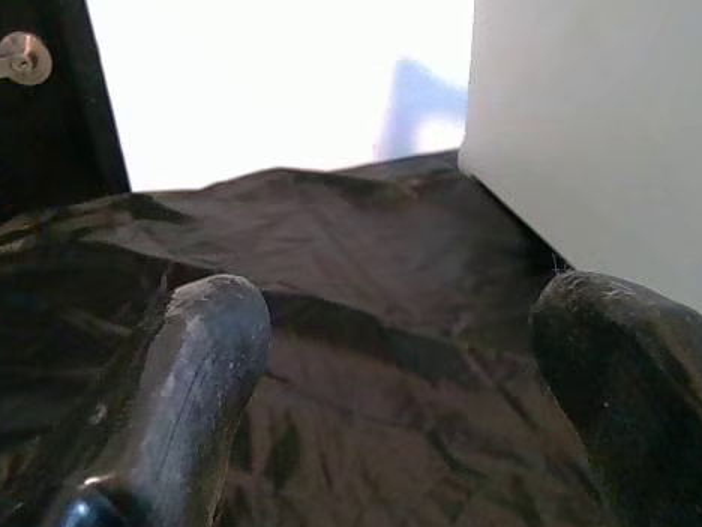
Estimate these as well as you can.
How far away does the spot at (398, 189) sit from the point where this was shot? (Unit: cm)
65.1 centimeters

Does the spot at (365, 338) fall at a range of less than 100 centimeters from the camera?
yes

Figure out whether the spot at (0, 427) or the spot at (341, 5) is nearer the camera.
the spot at (0, 427)

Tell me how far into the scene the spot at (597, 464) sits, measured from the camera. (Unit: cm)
8.3 centimeters

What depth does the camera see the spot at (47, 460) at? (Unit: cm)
6.1 centimeters

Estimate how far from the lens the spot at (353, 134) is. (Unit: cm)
80.0 centimeters

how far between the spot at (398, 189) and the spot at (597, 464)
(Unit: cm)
57.7 centimeters

